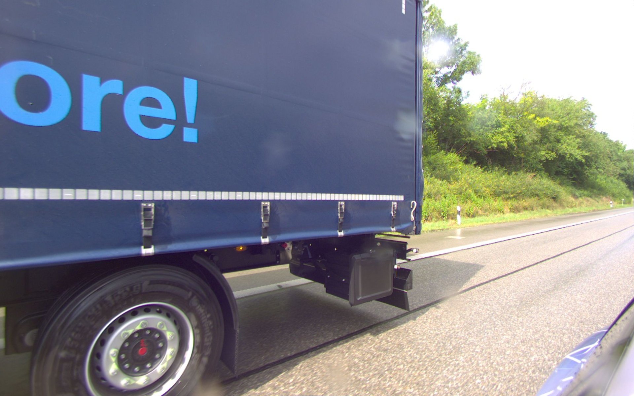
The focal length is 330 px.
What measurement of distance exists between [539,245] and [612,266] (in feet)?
9.31

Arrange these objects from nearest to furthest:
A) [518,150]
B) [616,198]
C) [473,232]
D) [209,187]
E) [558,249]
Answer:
1. [209,187]
2. [558,249]
3. [473,232]
4. [518,150]
5. [616,198]

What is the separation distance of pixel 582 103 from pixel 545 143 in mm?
7372

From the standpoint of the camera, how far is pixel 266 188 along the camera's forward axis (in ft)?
7.80

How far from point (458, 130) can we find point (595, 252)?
98.1 feet

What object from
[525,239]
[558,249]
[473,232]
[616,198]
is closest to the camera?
[558,249]

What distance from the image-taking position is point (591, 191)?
56.8 meters

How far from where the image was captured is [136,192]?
177 centimetres

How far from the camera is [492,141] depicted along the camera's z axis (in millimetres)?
33863

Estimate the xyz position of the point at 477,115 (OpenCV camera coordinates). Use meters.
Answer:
(18.76, -8.60, 37.23)

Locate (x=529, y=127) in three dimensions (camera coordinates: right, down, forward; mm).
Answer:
(24904, -7375, 37655)

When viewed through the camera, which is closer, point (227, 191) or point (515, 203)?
point (227, 191)

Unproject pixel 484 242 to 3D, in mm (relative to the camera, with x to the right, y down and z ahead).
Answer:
(5500, 1480, 10485)

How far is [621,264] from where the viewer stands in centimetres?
714

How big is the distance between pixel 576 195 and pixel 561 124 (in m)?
11.8

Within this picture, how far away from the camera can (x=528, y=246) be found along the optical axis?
9.61 metres

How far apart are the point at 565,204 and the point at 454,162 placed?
20.7 metres

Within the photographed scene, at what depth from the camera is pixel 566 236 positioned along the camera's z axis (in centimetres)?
1220

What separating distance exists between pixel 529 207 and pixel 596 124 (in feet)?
133

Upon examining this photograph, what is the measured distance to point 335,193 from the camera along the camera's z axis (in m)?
2.76

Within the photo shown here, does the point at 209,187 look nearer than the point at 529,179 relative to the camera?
Yes

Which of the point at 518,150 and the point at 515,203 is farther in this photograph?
the point at 518,150

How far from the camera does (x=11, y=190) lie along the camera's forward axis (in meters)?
1.46
